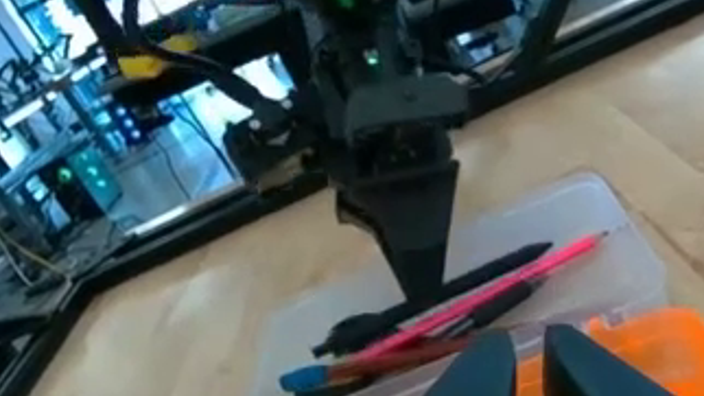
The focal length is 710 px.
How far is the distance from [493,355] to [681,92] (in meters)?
0.50

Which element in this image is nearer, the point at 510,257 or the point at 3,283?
the point at 510,257

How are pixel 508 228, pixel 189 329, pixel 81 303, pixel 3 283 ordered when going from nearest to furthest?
pixel 508 228, pixel 189 329, pixel 81 303, pixel 3 283

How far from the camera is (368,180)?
0.35 metres

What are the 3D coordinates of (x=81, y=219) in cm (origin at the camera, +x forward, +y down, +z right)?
(426.9, 12.9, -150.4)

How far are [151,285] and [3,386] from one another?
151mm

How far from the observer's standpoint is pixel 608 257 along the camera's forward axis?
36.1cm

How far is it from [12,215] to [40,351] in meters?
3.60

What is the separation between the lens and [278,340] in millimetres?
452

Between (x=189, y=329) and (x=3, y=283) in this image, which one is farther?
(x=3, y=283)

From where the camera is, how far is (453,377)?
8.3 centimetres

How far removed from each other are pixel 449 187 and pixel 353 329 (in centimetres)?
10.1

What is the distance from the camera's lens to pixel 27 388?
2.046ft

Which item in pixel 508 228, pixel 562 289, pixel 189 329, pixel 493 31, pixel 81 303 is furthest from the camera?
pixel 493 31

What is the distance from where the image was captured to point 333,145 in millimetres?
375

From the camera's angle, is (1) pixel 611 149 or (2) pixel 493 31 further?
(2) pixel 493 31

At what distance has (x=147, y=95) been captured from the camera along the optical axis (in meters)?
1.23

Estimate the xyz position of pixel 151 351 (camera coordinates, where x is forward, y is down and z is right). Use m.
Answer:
(0.577, 0.120, -0.153)

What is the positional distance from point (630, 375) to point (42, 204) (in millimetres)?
4453

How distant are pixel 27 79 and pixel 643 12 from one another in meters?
4.30

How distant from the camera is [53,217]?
422.9cm

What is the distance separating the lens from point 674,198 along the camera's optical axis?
0.40 meters

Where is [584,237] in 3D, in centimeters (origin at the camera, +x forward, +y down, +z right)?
(39.3, 2.2, 13.4)
